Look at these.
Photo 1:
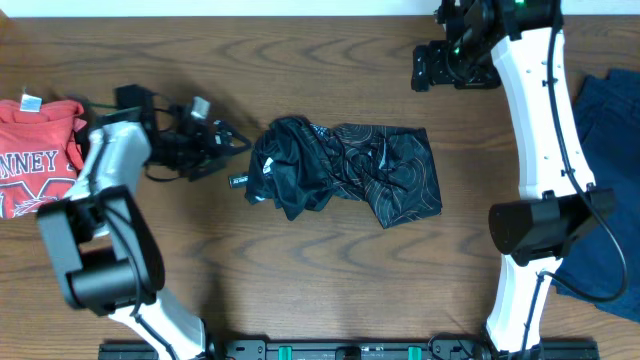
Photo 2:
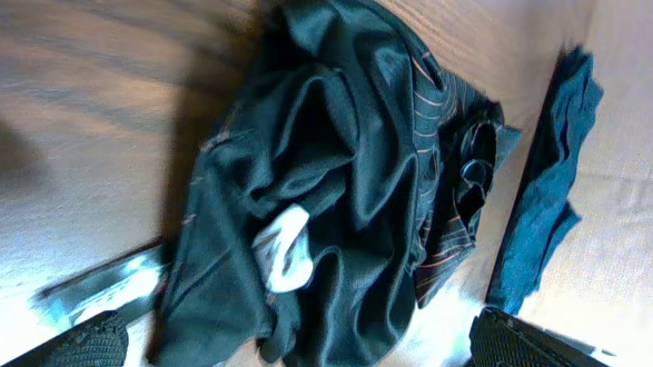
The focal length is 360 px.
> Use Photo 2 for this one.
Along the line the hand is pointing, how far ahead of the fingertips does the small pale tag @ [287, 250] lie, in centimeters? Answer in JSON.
{"value_cm": 6.2}
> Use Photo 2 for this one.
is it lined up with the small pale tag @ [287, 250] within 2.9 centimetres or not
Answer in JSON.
{"value": true}
